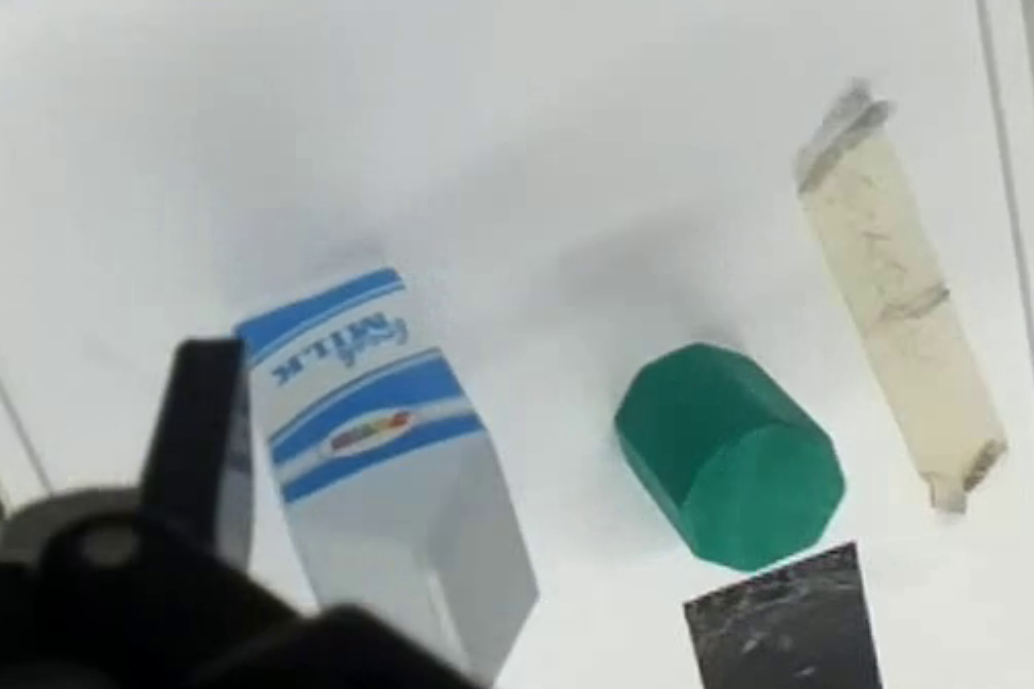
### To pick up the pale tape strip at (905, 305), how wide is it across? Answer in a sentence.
To fit around the pale tape strip at (905, 305), the fingers should spread 2.6 cm.

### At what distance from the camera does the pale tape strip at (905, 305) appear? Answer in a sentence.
The pale tape strip at (905, 305) lies at roughly 37.9 cm from the camera.

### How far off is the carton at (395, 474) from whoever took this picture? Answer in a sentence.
The range from the camera to the carton at (395, 474) is 26.9 cm.

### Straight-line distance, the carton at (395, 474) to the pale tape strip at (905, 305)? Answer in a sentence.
In the real scene, the carton at (395, 474) and the pale tape strip at (905, 305) are separated by 17.1 cm, point to point.

